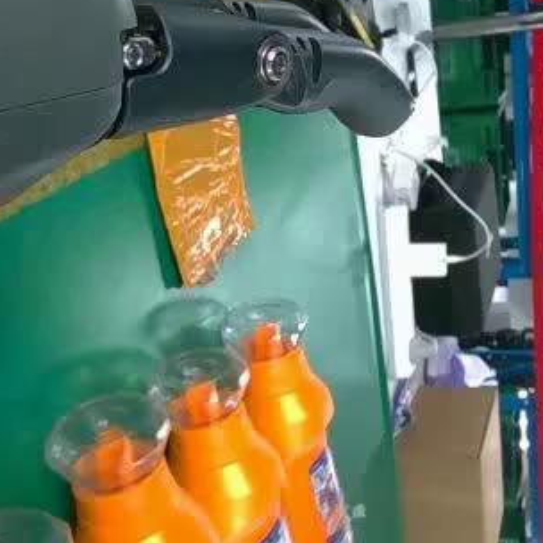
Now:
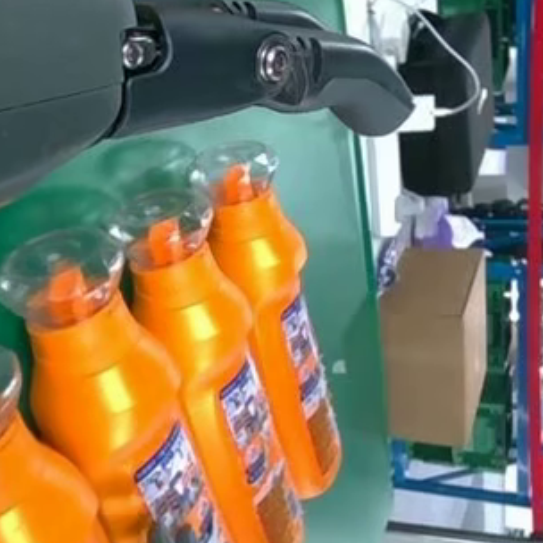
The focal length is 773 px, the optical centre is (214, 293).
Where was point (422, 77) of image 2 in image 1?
[432, 223]
